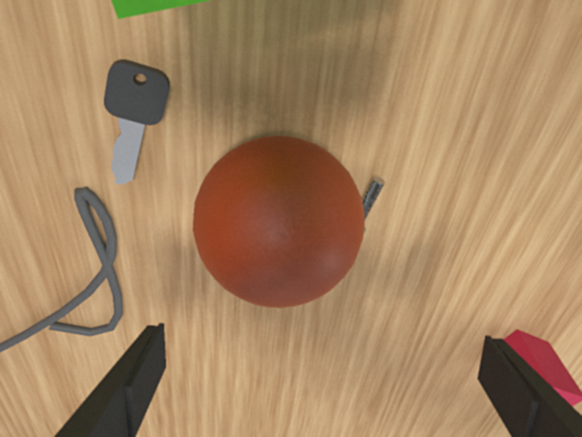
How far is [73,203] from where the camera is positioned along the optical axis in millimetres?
175

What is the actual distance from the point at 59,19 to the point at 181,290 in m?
0.12

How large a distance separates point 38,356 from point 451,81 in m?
0.22

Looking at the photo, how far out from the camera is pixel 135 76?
14.8 cm

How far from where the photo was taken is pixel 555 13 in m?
0.15

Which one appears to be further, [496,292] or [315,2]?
[496,292]

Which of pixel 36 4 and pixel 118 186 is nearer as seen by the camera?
pixel 36 4

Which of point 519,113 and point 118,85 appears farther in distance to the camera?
point 519,113

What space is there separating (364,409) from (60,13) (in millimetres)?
274

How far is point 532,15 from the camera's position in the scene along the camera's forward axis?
0.15m

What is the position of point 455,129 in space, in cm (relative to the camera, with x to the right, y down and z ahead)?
(6.2, -3.3, 17.6)

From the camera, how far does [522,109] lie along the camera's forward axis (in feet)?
0.57

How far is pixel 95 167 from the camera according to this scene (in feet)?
0.55

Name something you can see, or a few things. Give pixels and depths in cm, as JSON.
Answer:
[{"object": "ball", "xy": [278, 221], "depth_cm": 12.8}, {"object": "key", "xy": [133, 110], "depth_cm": 15.2}, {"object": "bolt", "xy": [372, 195], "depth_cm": 18.3}]

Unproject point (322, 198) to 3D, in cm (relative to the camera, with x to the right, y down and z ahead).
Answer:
(0.9, -0.6, 13.2)

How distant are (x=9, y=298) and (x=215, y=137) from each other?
12.0 centimetres

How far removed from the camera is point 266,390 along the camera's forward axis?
0.900ft

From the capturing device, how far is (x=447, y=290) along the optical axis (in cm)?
23.7
